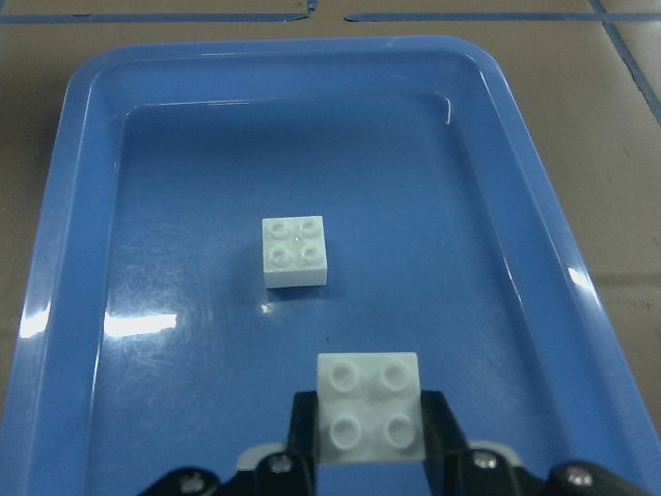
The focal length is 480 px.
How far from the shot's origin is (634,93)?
34.5cm

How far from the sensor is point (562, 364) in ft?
0.763

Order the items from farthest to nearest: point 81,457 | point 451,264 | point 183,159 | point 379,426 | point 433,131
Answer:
point 433,131
point 183,159
point 451,264
point 81,457
point 379,426

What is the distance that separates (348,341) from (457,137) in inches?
6.21

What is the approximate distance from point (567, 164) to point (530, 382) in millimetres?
150

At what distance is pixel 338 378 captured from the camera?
0.149 m

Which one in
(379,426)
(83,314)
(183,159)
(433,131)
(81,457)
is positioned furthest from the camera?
(433,131)

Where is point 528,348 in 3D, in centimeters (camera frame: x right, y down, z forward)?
(10.0, 5.1, 24.4)

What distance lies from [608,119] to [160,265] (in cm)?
30.7

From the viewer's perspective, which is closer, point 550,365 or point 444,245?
point 550,365

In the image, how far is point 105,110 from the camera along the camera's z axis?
291mm

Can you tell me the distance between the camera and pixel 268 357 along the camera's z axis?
0.770 feet

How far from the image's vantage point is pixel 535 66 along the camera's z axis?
354mm

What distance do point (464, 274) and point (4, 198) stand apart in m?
0.262

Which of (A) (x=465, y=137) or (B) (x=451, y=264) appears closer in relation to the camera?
(B) (x=451, y=264)

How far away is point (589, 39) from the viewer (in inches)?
14.70

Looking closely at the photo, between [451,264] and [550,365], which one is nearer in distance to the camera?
[550,365]

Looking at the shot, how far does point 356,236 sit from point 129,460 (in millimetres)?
155

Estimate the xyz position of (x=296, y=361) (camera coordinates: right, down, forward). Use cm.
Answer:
(-1.7, 5.5, 23.4)

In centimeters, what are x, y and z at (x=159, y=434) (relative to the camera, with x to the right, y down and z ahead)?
(-7.6, 8.3, 21.5)

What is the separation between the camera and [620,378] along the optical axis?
209 millimetres

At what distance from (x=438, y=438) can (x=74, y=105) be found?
0.838 ft

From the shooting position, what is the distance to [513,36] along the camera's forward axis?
1.215ft
